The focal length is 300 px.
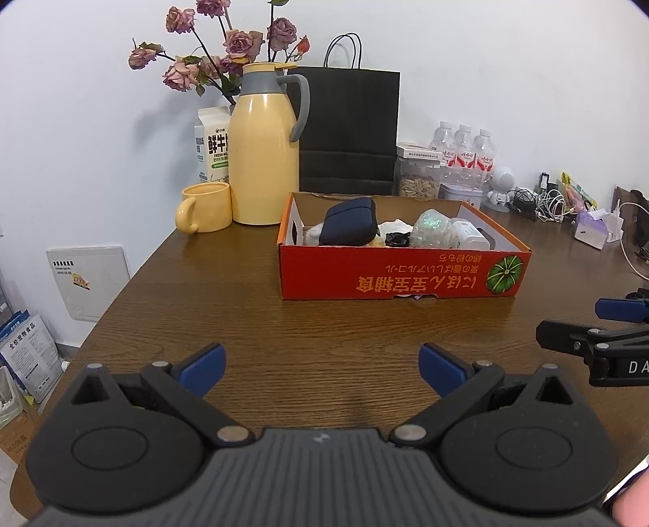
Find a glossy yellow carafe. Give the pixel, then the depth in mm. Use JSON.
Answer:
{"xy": [264, 158], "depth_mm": 510}

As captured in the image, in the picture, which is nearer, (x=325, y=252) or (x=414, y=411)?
(x=414, y=411)

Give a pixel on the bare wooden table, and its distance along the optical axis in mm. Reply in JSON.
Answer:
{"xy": [243, 316], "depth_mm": 326}

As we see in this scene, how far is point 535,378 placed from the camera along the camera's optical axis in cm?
7.5

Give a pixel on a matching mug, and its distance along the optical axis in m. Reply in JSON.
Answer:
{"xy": [204, 208], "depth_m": 0.514}

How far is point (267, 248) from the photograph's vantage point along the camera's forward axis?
1.579 feet

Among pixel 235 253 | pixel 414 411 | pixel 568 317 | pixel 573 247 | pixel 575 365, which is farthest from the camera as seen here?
pixel 573 247

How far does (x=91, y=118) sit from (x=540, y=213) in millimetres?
1424

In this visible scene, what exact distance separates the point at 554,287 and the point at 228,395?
19.65 inches

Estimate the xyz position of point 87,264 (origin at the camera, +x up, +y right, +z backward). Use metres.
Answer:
(0.025, -0.856, -0.856)

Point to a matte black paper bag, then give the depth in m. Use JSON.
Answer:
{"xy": [348, 129], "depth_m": 0.630}

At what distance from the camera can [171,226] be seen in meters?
0.829

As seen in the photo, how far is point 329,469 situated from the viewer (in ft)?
0.160

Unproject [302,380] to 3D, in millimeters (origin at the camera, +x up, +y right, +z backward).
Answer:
(-95, -18, -251)

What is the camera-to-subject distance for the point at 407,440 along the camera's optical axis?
0.058 meters

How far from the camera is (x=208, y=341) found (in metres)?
0.287

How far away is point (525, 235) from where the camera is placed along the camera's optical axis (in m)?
0.603

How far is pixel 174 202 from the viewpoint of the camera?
793 millimetres

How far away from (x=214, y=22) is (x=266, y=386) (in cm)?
84.8

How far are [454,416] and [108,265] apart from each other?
3.669 feet

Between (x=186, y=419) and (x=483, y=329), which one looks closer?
(x=186, y=419)
